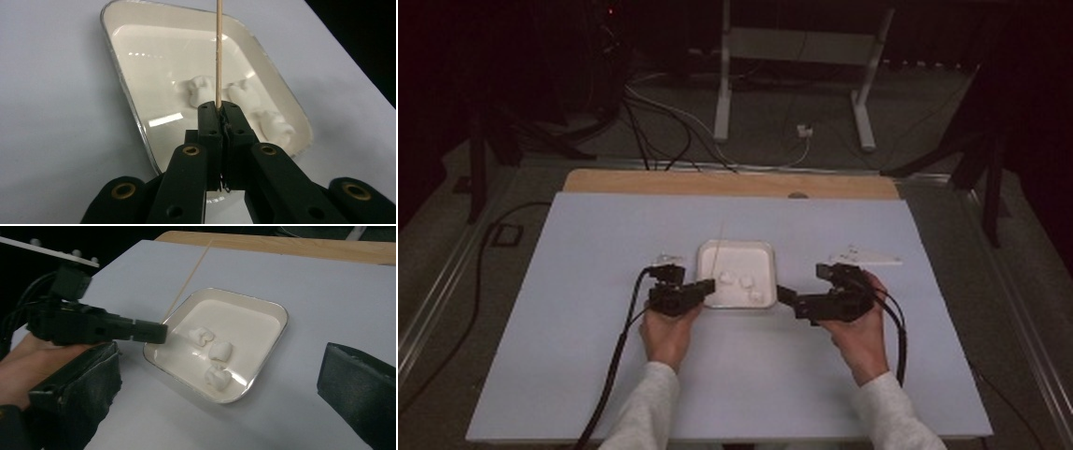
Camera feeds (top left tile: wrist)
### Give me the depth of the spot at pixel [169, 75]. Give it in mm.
In camera coordinates, the spot at pixel [169, 75] has a depth of 155 mm.

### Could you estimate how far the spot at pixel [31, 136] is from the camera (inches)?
Along the camera's viewing axis, the spot at pixel [31, 136] is 3.8 in out.

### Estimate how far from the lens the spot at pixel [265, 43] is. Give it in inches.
In camera coordinates, the spot at pixel [265, 43] has a depth of 10.3 in.

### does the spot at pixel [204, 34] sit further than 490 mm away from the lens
no

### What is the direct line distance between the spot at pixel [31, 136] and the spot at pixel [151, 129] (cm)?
Taking depth into account, the spot at pixel [31, 136] and the spot at pixel [151, 129] are 6.0 cm apart.

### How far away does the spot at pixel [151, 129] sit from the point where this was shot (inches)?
The spot at pixel [151, 129] is at a depth of 5.0 in.

